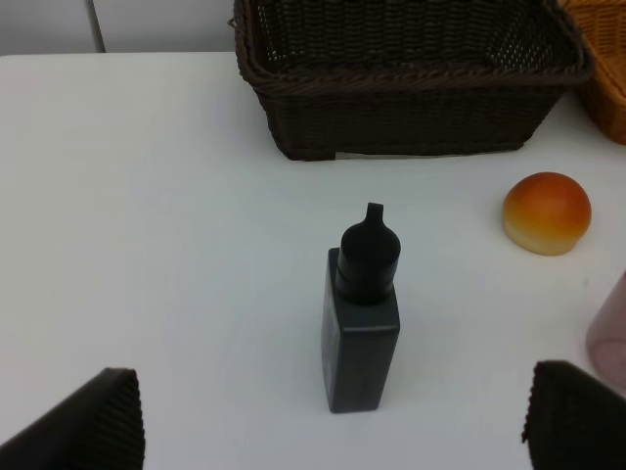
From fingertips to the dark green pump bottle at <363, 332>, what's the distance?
about 171 mm
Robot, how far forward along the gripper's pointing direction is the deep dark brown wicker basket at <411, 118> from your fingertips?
about 391 mm
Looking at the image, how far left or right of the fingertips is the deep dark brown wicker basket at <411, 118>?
76 mm right
